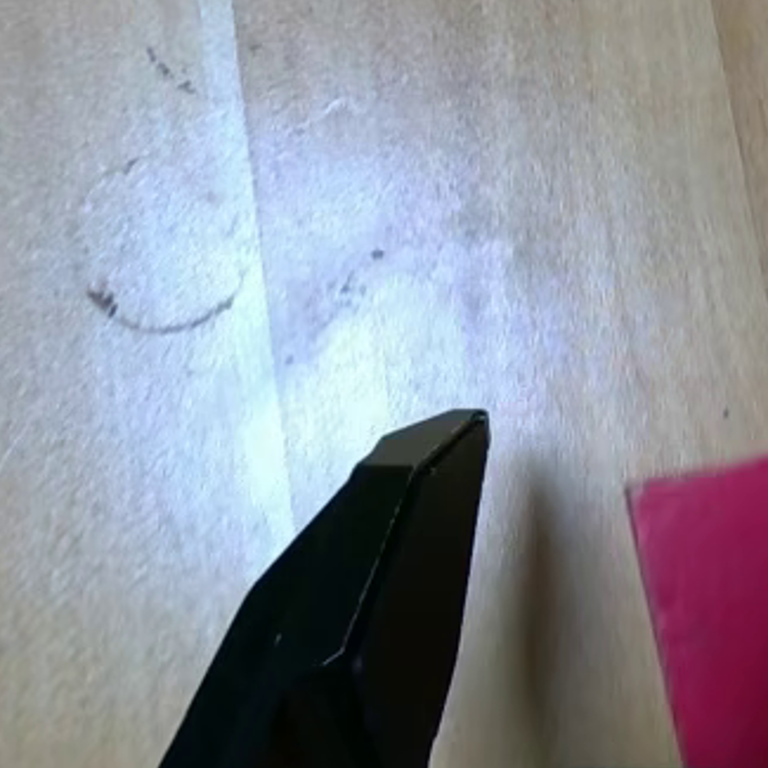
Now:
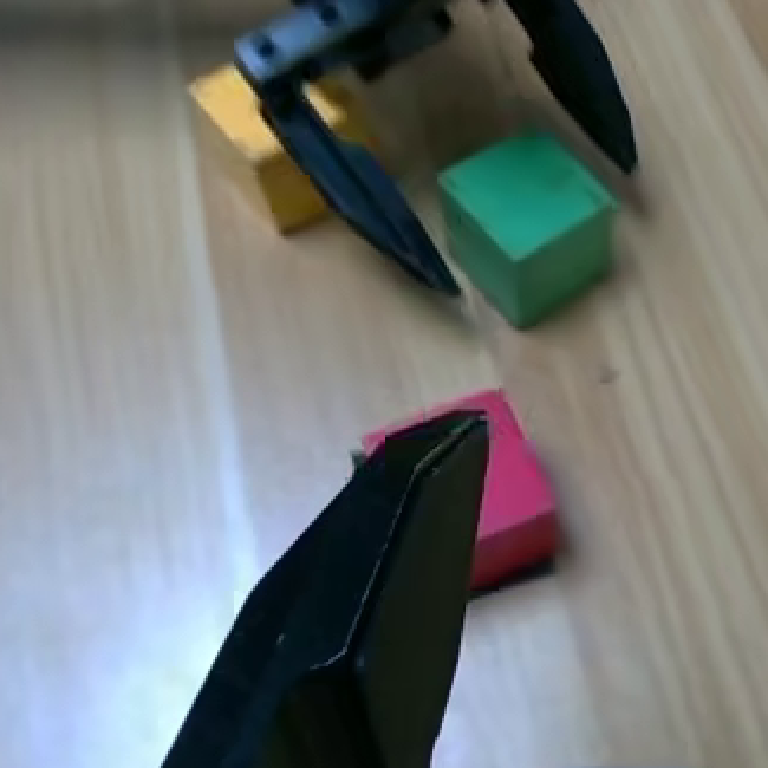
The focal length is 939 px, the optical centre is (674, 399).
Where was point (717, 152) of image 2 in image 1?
out of view
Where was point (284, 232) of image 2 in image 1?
out of view
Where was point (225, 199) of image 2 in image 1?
out of view
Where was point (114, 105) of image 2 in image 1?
out of view
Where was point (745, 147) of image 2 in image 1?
out of view
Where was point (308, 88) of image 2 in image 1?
out of view
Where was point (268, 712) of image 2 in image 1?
on the gripper
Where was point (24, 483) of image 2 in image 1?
out of view
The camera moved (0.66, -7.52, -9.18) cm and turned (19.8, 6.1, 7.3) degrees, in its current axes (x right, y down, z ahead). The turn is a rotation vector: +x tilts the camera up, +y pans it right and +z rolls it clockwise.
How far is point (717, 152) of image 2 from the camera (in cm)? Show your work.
Match in image 1: out of view, so can't triangulate
Depth by eye ≈ 36.1 cm
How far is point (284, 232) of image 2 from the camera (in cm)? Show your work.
Match in image 1: out of view, so can't triangulate
Depth by eye ≈ 32.5 cm
